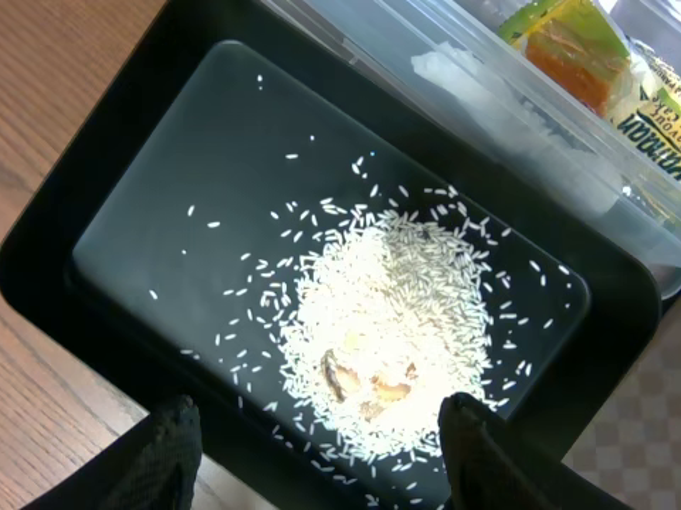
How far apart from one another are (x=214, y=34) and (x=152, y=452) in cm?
23.5

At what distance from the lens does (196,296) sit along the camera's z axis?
24.9 cm

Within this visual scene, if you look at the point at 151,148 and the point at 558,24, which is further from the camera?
the point at 151,148

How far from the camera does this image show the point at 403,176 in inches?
9.79

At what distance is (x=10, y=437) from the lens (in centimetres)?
25.2

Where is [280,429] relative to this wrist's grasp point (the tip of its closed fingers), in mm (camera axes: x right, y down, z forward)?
(-27, 61, 154)

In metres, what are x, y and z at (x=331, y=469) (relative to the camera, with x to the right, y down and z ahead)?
(-0.005, 0.116, 0.248)

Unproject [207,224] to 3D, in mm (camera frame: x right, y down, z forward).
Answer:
(-73, -17, 250)

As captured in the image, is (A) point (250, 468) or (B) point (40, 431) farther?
(B) point (40, 431)

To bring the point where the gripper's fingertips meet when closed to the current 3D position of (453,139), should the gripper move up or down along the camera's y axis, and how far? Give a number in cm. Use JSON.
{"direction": "up", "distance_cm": 8.7}

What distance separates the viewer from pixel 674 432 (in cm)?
24.8

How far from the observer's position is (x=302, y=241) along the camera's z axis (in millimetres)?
248

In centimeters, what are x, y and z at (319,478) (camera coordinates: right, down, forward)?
(-1.1, 12.0, 24.6)

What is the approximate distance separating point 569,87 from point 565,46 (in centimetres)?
2.0

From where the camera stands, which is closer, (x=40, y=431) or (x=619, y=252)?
(x=619, y=252)

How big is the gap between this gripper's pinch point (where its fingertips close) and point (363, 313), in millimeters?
151

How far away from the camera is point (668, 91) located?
225 mm

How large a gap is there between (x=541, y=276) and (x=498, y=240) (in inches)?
1.16

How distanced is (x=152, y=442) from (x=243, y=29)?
8.92 inches

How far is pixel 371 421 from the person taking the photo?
0.25 meters

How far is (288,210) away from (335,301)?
5.5 centimetres

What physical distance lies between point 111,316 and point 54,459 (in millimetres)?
90

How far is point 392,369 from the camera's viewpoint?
24.4 cm

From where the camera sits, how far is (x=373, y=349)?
244 mm

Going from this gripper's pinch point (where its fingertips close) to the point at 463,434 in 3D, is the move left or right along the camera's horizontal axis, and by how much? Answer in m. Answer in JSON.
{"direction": "right", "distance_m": 0.028}
